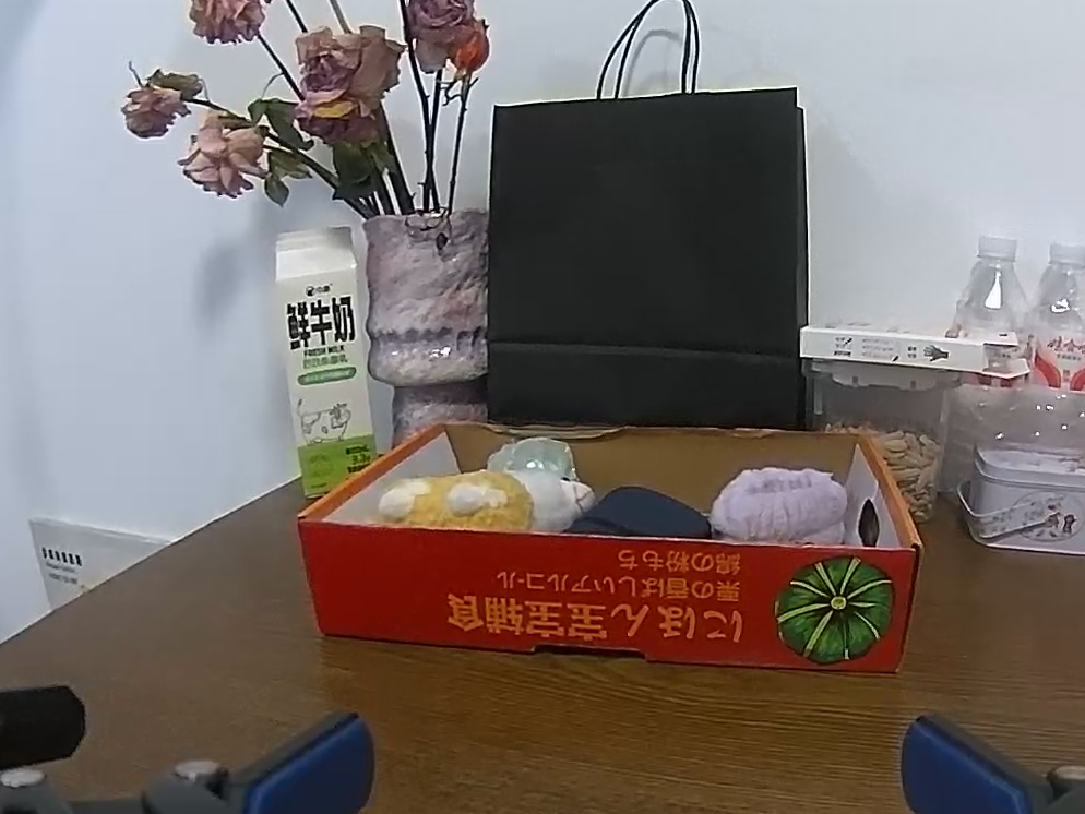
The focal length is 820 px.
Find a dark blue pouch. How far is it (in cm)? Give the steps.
Position in the image: (639, 512)
Edge pixels: (583, 509), (702, 514)
Span in pixels = sqrt((702 - 583)^2 + (514 - 509)^2) = 119 px
Actual span: about 7.6 cm
Distance from the camera = focal length * actual span / span in pixels = 820 * 7.6 / 119 = 52.4 cm
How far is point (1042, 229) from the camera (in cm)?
59.0
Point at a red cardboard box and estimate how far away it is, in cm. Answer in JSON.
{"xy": [606, 605], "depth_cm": 40.5}
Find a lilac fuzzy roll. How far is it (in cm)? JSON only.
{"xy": [775, 506], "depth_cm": 49.8}
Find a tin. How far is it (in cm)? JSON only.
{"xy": [1037, 501], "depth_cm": 53.6}
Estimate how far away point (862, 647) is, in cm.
39.5
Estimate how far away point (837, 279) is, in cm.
65.8
